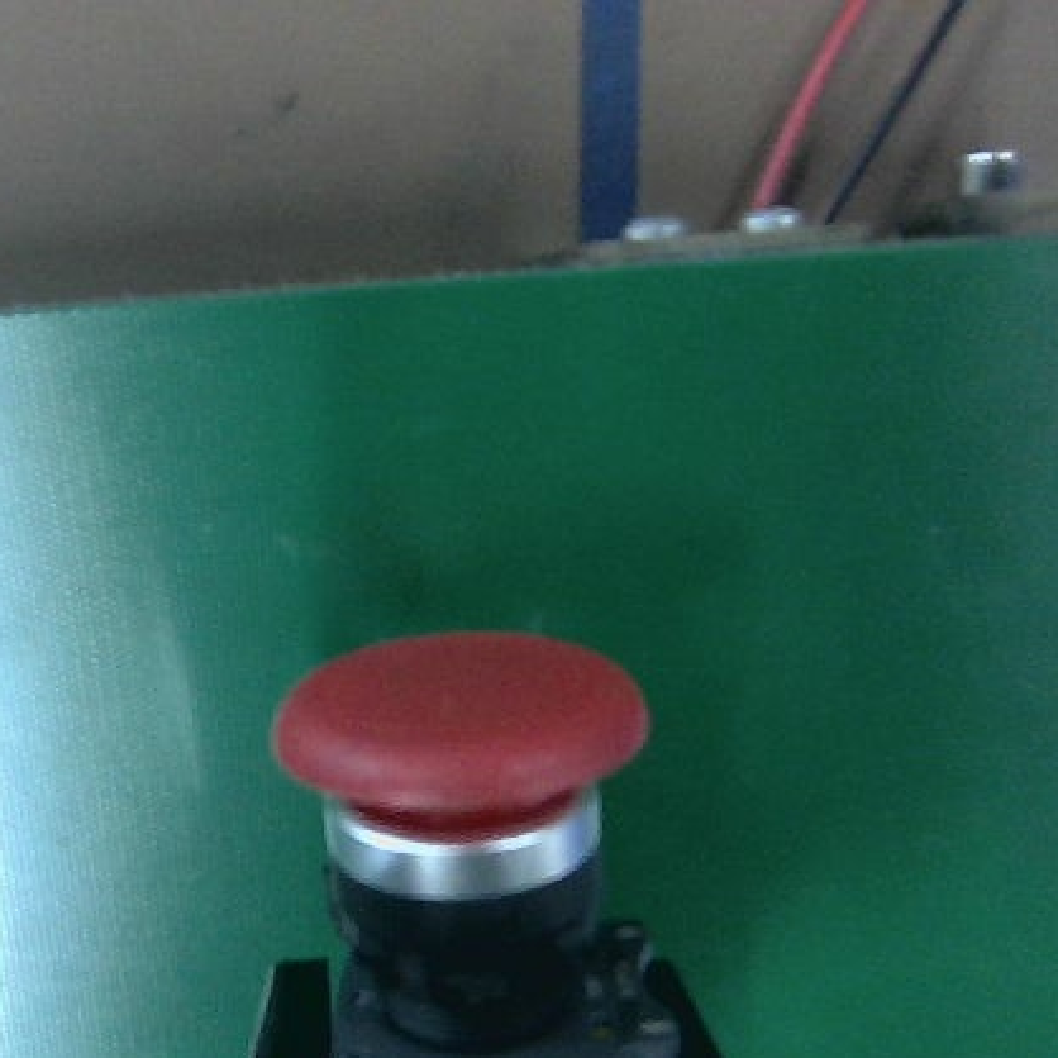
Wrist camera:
- Give me the longest visible dimension of the red button at pixel (444, 732). (in cm)
- roughly 4.2 centimetres
- Say the depth of the red button at pixel (444, 732). (in cm)
- roughly 12.8 centimetres
